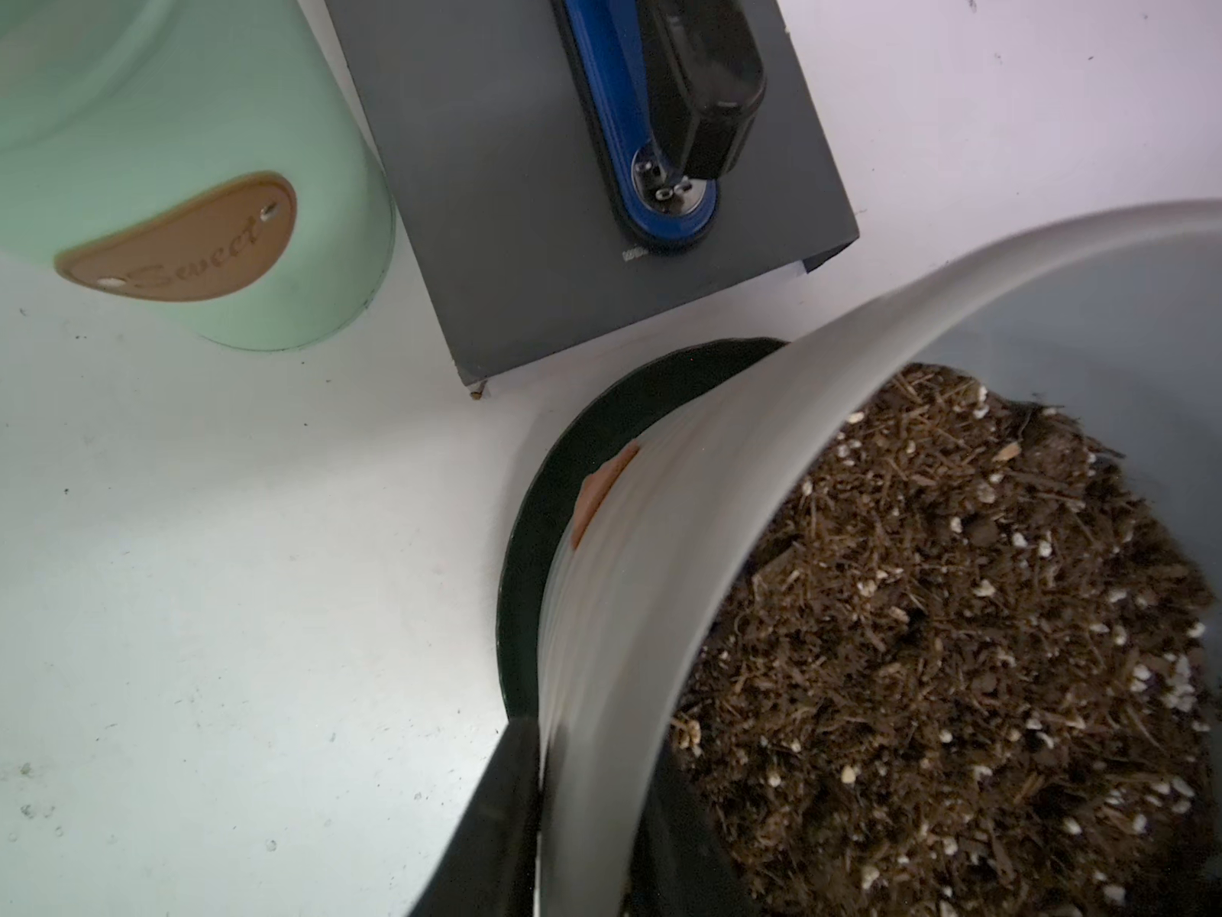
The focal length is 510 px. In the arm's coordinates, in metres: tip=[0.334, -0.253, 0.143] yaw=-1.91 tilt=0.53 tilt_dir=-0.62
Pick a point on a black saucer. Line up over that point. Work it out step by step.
Black saucer: pixel (552, 525)
Going straight down, the gripper lands at: (587, 744)
Offset right in the picture ≈ 0.006 m (as if seen from straight overhead; perspective puts the point's pixel left of the landing spot)
Offset up in the picture ≈ 0.026 m
Picture right, in the arm's axes = (cos(yaw), sin(yaw)) = (cos(-1.91), sin(-1.91)) = (-0.333, -0.943)
Picture up, in the arm's axes = (-sin(yaw), cos(yaw)) = (0.943, -0.333)
Move = offset right · picture right + offset up · picture up = 0.006 · (-0.333, -0.943) + 0.026 · (0.943, -0.333) = (0.023, -0.014) m
Goal = tip + move = (0.334, -0.253) + (0.023, -0.014) = (0.357, -0.267) m
Distance to move = √(0.023² + (-0.014)²) = 0.027 m
Lined up before the move (within 0.02 m)? 0.027 ≥ 0.02, so no
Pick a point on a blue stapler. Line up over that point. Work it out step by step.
Blue stapler: pixel (664, 120)
Going straight down, the gripper lands at: (587, 744)
Offset right in the picture ≈ 0.032 m
Offset up in the picture ≈ 0.147 m
Picture right, in the arm's axes = (cos(yaw), sin(yaw)) = (cos(-1.91), sin(-1.91)) = (-0.333, -0.943)
Picture up, in the arm's axes = (-sin(yaw), cos(yaw)) = (0.943, -0.333)
Move = offset right · picture right + offset up · picture up = 0.032 · (-0.333, -0.943) + 0.147 · (0.943, -0.333) = (0.128, -0.079) m
Goal = tip + move = (0.334, -0.253) + (0.128, -0.079) = (0.462, -0.332) m
Distance to move = √(0.128² + (-0.079)²) = 0.150 m
Lined up before the move (within 0.02 m)? 0.150 ≥ 0.02, so no
